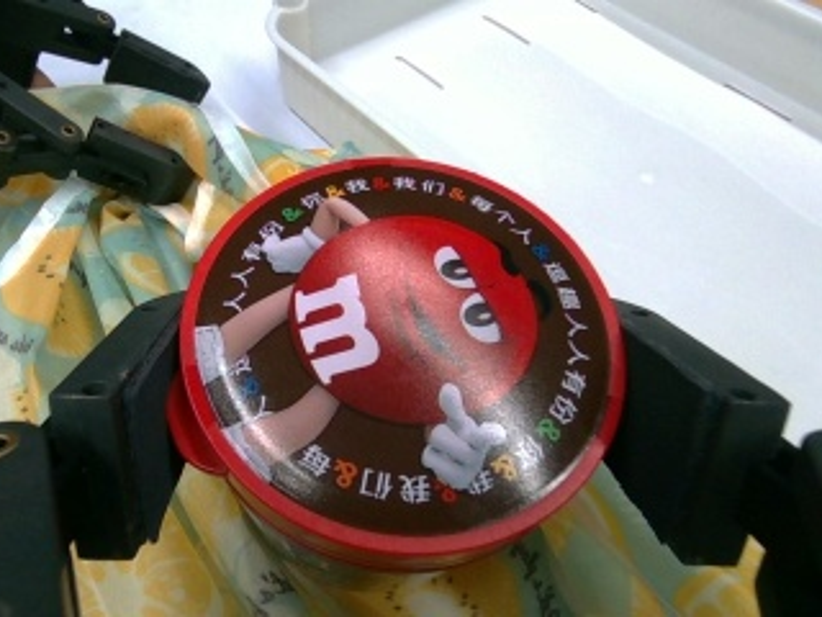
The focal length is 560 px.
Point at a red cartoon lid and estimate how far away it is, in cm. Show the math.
Pixel: (402, 348)
Endpoints: (183, 342), (623, 385)
Size in the image = sqrt((623 - 183)**2 + (385 - 342)**2) = 442 px
Actual size ~ 6.7 cm
Depth = focal length * actual size / size in the image = 560 * 6.7 / 442 = 8.5 cm
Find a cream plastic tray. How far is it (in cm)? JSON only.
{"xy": [717, 212], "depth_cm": 23.0}
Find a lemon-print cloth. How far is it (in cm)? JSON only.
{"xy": [3, 276], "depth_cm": 16.1}
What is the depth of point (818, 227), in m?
0.225
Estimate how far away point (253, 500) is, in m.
0.077
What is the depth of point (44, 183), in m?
0.216
